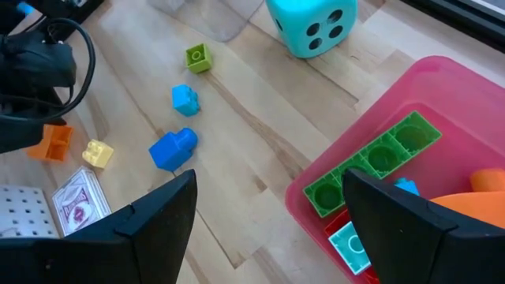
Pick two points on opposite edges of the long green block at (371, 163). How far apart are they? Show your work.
Real size ≈ 12.8 cm
Edges: (312, 205), (429, 123)
Apparent size = √((429 − 312)² + (205 − 123)²) = 143 px
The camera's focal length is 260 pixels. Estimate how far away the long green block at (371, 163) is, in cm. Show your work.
Depth = focal length × real size / apparent size = 260 × 12.8 / 143 = 23.3 cm
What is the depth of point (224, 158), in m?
0.327
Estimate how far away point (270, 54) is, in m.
0.350
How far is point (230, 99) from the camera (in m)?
0.350
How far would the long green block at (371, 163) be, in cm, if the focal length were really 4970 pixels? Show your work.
Depth = focal length × real size / apparent size = 4970 × 12.8 / 143 = 444.9 cm
